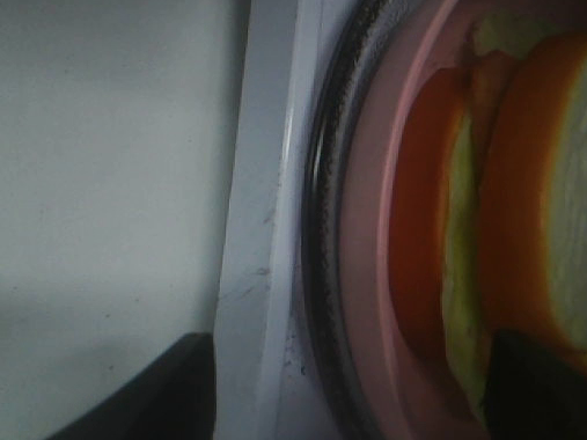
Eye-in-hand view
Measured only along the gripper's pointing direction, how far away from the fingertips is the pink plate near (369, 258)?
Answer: 3.0 cm
